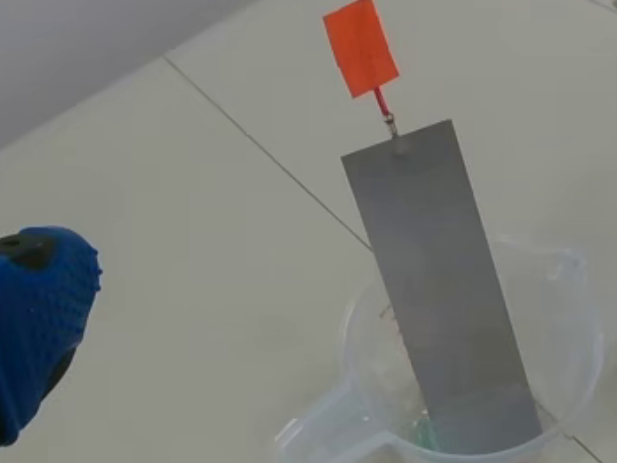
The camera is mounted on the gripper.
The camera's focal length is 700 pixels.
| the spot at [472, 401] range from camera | 30 cm |
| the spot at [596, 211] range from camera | 39 cm |
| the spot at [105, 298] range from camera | 42 cm |
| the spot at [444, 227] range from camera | 28 cm |
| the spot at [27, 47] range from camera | 64 cm |
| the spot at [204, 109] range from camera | 51 cm |
